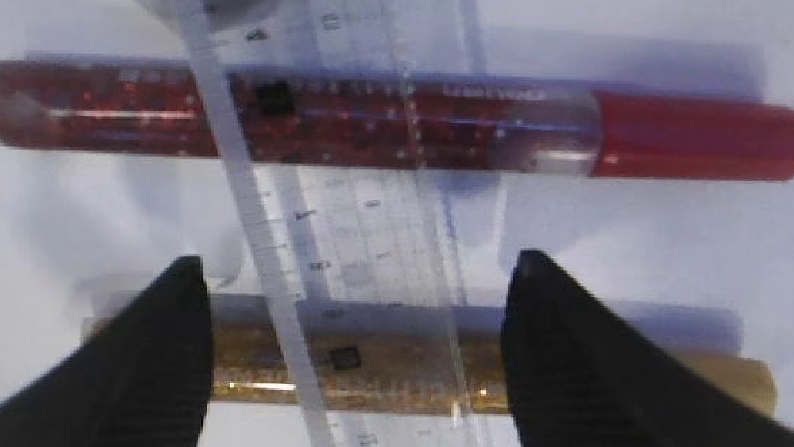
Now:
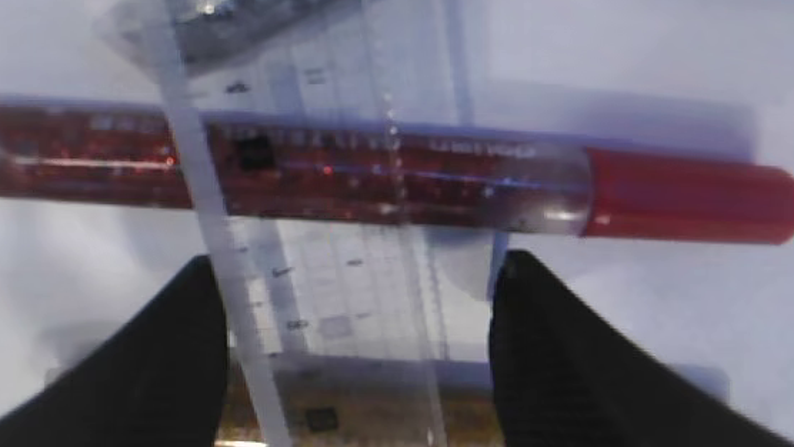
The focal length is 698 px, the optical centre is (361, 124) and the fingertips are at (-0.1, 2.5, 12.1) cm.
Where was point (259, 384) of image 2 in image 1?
[284, 325]
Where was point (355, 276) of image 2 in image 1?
[373, 217]
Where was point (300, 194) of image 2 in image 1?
[319, 140]
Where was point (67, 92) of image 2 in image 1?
[95, 46]
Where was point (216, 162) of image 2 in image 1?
[239, 110]
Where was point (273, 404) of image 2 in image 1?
[298, 345]
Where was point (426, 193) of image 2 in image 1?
[439, 136]
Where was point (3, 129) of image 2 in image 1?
[37, 83]
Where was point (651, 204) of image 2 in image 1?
[659, 144]
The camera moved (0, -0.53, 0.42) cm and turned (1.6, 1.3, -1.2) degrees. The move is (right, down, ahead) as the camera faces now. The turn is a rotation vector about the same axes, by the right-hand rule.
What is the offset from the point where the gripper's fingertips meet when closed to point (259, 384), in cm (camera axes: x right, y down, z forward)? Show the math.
Match in image 1: (284, 325)
Lens distortion: small
Corrected for the turn = (284, 325) rotated by (-1.6, -1.3, 1.2) degrees = (263, 345)
Disparity in y = 345 - 384 = -39 px
Pixels from centre = 345 - 124 = 221 px
Depth = (focal length · move down - pixels from centre · move ahead) / disparity = (698 · (-0.53) - 221 · 0.42) / (-39) = (-369.94 - 92.82) / (-39) = -462.76 / (-39) = 11.9 cm
Right of the camera = (x - centre x) · depth / focal length = (259 - 361) · 11.9 / 698 = -1.7 cm
Down from the camera = (y - centre y) · depth / focal length = (384 - 124) · 11.9 / 698 = 4.4 cm
Offset = (right, down, depth) - fingertips = (-1.7, 4.4, 11.9) - (-0.1, 2.5, 12.1) = (-1.6, 1.9, -0.2) cm
Would the fingertips close on that exact spot? maybe
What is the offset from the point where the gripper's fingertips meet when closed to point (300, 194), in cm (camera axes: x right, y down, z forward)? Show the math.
Match in image 1: (319, 140)
Lens distortion: small
Corrected for the turn = (319, 140) rotated by (-1.6, -1.3, 1.2) degrees = (302, 159)
Disparity in y = 159 - 194 = -35 px
Pixels from centre = 159 - 124 = 35 px
Depth = (focal length · move down - pixels from centre · move ahead) / disparity = (698 · (-0.53) - 35 · 0.42) / (-35) = (-369.94 - 14.7) / (-35) = -384.64 / (-35) = 11.0 cm
Right of the camera = (x - centre x) · depth / focal length = (300 - 361) · 11.0 / 698 = -1.0 cm
Down from the camera = (y - centre y) · depth / focal length = (194 - 124) · 11.0 / 698 = 1.1 cm
Offset = (right, down, depth) - fingertips = (-1.0, 1.1, 11.0) - (-0.1, 2.5, 12.1) = (-0.9, -1.4, -1.1) cm
Would the fingertips close on that exact spot? maybe
